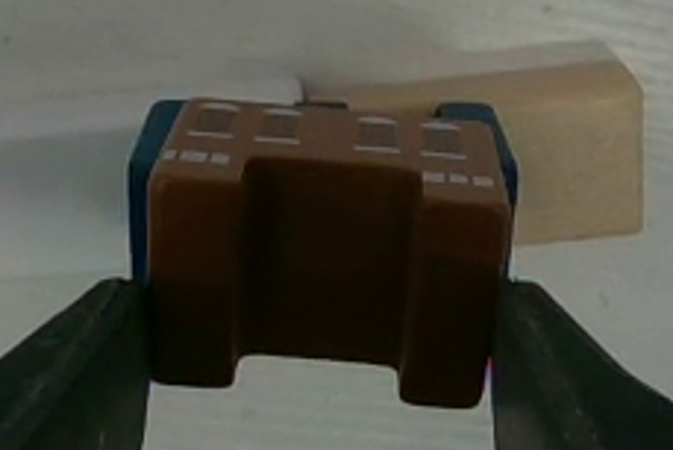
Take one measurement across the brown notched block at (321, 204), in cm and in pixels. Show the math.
True size ≈ 3.6 cm
Opposite edges: (316, 358), (325, 103)
Apparent size = √((325 - 316)² + (358 - 103)²) = 255 px
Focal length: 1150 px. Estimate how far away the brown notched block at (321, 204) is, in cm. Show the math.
Distance from the camera = focal length · true size / apparent size = 1150 · 3.6 / 255 = 16.2 cm
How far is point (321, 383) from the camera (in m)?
0.247
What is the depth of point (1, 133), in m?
0.215
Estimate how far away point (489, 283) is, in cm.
14.5
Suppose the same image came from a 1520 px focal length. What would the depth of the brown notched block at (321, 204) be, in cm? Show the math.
Distance from the camera = focal length · true size / apparent size = 1520 · 3.6 / 255 = 21.5 cm
